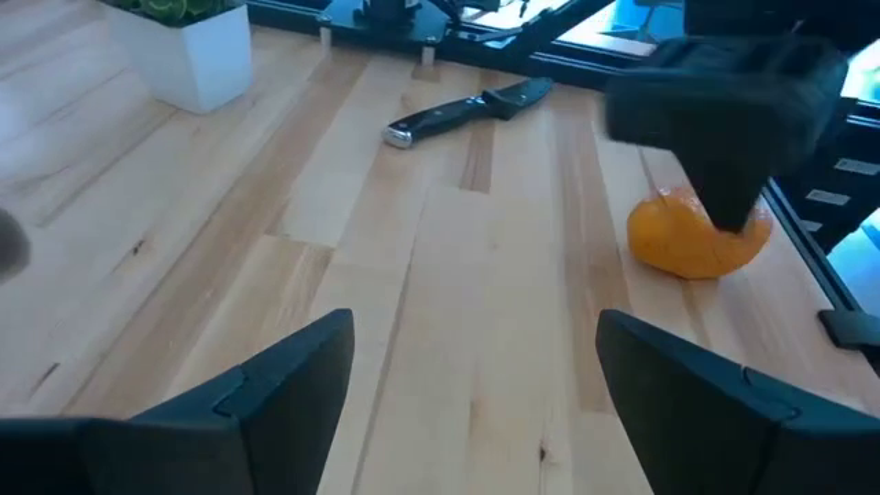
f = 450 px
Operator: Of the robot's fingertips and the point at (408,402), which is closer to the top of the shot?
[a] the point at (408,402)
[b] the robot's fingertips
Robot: [b] the robot's fingertips
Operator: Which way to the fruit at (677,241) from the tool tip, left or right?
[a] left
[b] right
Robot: [b] right
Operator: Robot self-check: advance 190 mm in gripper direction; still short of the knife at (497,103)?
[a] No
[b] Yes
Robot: [b] Yes
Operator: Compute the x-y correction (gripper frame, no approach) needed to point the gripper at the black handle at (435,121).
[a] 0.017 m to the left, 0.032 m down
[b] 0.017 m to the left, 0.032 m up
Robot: [b] 0.017 m to the left, 0.032 m up
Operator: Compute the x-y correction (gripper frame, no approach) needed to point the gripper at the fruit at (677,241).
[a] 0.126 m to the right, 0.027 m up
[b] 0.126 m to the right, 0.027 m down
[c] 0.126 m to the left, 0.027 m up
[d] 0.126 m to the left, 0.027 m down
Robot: [b] 0.126 m to the right, 0.027 m down
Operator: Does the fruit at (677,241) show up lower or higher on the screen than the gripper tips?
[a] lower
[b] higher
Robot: [b] higher
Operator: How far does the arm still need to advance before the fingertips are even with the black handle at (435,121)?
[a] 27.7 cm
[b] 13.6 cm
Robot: [a] 27.7 cm
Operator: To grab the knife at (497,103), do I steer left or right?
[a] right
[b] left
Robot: [a] right
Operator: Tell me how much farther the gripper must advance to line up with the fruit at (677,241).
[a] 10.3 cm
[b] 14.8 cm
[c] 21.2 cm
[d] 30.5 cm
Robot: [b] 14.8 cm
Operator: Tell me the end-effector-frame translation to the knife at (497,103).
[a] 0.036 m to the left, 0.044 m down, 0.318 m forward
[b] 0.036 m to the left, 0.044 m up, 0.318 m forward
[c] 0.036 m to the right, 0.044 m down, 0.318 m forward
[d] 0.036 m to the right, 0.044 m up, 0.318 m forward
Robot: [d] 0.036 m to the right, 0.044 m up, 0.318 m forward
